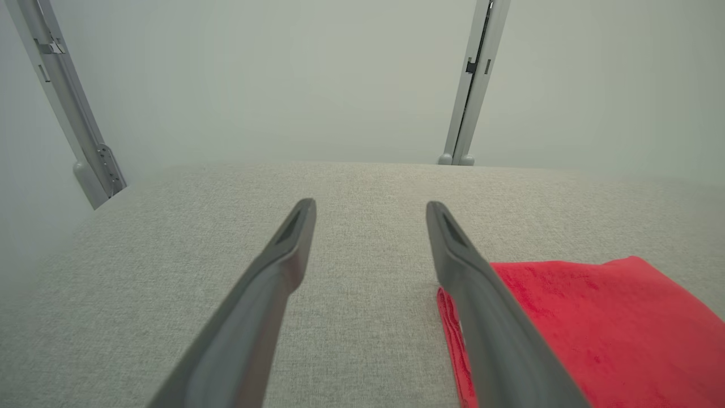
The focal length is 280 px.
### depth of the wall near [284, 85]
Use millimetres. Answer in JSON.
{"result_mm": 706}

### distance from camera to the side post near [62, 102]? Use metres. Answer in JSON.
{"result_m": 0.650}

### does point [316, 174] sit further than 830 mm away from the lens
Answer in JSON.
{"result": false}

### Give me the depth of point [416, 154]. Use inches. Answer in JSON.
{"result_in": 32.4}

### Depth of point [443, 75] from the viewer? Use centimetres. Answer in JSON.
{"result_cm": 70.6}

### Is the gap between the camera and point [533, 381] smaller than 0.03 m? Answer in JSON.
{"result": false}

